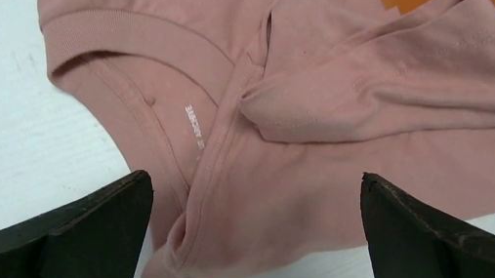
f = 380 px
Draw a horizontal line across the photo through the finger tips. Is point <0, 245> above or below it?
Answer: below
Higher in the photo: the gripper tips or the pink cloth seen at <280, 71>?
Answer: the pink cloth seen at <280, 71>
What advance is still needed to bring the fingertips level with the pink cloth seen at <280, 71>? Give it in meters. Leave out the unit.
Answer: 0.083
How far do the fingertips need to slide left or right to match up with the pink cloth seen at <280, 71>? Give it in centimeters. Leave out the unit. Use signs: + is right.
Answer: +1.2
